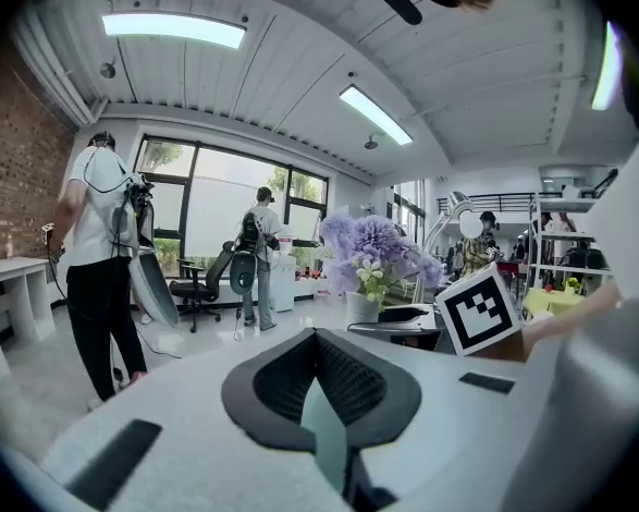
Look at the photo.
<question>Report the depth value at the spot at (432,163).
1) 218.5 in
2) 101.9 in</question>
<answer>2</answer>
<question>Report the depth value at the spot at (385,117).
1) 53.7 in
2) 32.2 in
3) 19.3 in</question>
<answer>1</answer>
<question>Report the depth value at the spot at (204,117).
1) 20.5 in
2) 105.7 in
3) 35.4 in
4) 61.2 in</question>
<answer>4</answer>
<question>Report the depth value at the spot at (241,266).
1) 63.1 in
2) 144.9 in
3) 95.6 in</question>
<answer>1</answer>
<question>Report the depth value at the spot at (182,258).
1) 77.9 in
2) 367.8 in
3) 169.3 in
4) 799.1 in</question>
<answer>1</answer>
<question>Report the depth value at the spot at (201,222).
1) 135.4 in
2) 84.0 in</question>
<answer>2</answer>
